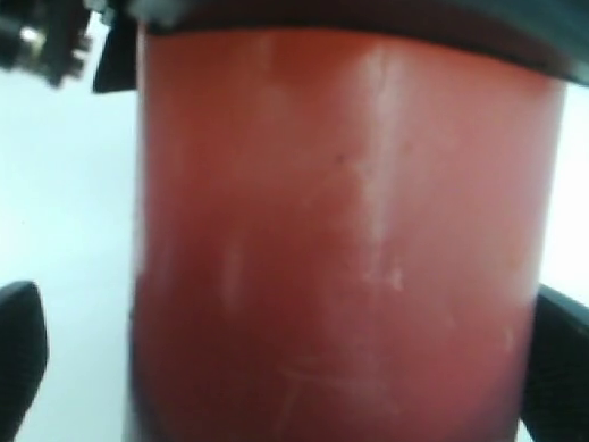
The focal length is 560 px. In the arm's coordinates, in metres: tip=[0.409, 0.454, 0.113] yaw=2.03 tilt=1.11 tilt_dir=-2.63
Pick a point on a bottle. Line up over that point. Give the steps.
Bottle: at (346, 249)
Spot straight below the gripper: (271, 349)
Offset right in the picture ~ 0.013 m
Offset up in the picture ~ -0.014 m, after correcting for the viewing angle (in raw pixels, the point is above the landing spot)
Picture right, in the arm's axes = (cos(yaw), sin(yaw)) = (cos(2.03), sin(2.03)) = (-0.443, 0.896)
Picture up, in the arm's axes = (-sin(yaw), cos(yaw)) = (-0.896, -0.443)
Move = offset right * picture right + offset up * picture up = 0.013 * (-0.443, 0.896) + (-0.014) * (-0.896, -0.443) = (0.007, 0.018) m
New position = tip + move = (0.409, 0.454) + (0.007, 0.018) = (0.416, 0.472) m
Length of the move = sqrt(0.007**2 + 0.018**2) = 0.019 m
Lined up before moving (within 0.02 m)? 0.019 < 0.02, so yes
